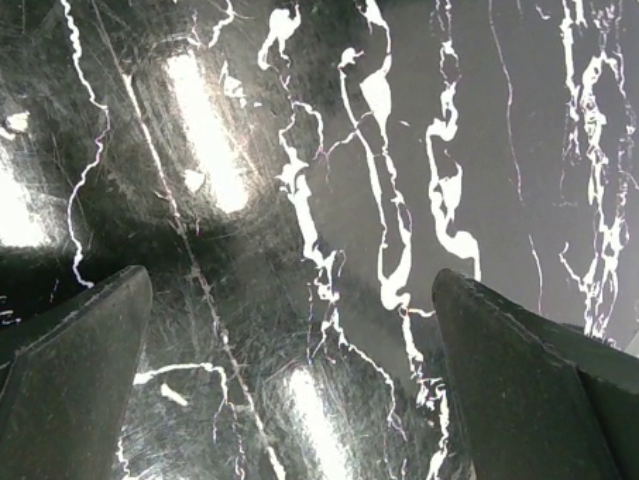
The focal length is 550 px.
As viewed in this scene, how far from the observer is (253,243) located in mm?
175

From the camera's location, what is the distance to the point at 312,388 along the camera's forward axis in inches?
8.03

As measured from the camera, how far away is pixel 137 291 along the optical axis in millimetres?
138

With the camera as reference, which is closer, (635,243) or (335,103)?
(335,103)

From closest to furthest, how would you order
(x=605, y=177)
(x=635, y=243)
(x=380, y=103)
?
1. (x=380, y=103)
2. (x=605, y=177)
3. (x=635, y=243)

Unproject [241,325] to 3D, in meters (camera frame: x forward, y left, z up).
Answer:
(0.178, 0.025, -0.027)

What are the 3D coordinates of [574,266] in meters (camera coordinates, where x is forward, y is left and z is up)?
(0.331, -0.151, -0.015)

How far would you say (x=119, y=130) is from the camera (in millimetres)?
141

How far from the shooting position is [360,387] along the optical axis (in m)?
0.22

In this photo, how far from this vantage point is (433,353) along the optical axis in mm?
251

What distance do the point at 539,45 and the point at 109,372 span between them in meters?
0.24

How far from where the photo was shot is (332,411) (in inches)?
8.40

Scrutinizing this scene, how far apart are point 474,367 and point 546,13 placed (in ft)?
0.70

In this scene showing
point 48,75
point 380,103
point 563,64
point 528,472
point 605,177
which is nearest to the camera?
point 528,472

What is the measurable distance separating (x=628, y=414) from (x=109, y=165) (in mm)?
124

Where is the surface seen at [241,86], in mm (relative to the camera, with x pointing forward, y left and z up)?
(162, 23, 46)

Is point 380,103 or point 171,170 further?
point 380,103

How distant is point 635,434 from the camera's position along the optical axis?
0.07 metres

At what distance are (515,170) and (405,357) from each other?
0.354 ft

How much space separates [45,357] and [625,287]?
0.40 m

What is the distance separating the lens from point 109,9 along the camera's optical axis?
0.13 metres

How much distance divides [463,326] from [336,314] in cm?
7.9

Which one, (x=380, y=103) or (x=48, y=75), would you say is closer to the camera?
(x=48, y=75)
